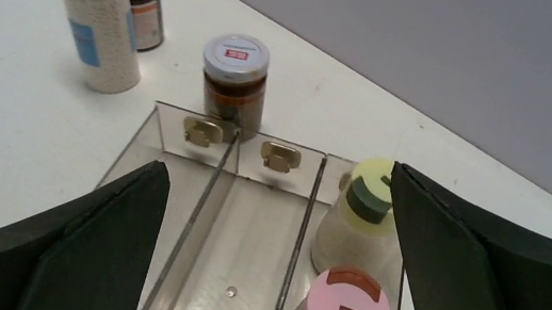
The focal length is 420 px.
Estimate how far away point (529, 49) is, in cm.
40.1
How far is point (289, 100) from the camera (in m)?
0.498
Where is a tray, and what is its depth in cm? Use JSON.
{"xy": [230, 268], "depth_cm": 34.6}
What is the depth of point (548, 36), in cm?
38.5
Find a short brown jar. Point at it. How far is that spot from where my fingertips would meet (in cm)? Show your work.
Where the fingertips would meet: pixel (278, 173), depth ≈ 14.9 cm
Short brown jar: pixel (236, 59), depth ≈ 38.3 cm
Forward = object depth − fingertip depth = 38.3 − 14.9 = 23.4 cm
Right of the fingertips ≈ -4.9 cm
Down from the fingertips ≈ -7.8 cm
Straight-line distance = √(forward² + right² + down²) = √(23.4² + (-4.9)² + (-7.8)²) = 25.1 cm
